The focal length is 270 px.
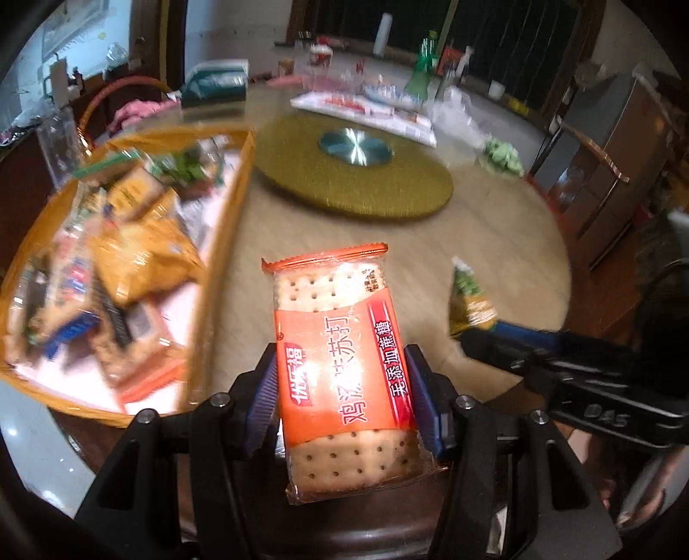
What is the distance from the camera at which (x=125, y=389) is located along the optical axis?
0.357 feet

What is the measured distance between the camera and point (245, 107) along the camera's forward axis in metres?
0.48

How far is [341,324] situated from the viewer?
4.62 inches

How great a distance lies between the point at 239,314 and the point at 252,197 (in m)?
0.16

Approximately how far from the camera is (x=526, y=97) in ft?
3.48

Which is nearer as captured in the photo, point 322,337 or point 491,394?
point 322,337

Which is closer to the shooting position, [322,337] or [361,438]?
[361,438]

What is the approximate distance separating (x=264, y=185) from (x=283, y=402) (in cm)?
28.1

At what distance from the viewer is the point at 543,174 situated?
0.96 m

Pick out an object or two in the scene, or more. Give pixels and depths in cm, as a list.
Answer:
- gold snack tray (224, 241): 17.6 cm
- orange cracker packet (340, 358): 10.9 cm

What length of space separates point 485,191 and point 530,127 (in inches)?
57.43

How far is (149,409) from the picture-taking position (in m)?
0.07

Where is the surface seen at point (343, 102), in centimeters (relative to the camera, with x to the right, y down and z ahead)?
(0.3, -42.5, 51.3)

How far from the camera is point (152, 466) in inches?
1.80

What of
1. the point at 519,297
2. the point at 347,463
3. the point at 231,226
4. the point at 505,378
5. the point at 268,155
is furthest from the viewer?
the point at 268,155

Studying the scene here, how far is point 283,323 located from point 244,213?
7.84 inches

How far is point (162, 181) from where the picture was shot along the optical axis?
180 mm

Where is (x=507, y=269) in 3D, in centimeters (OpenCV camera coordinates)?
(22.4, -2.0, 30.9)
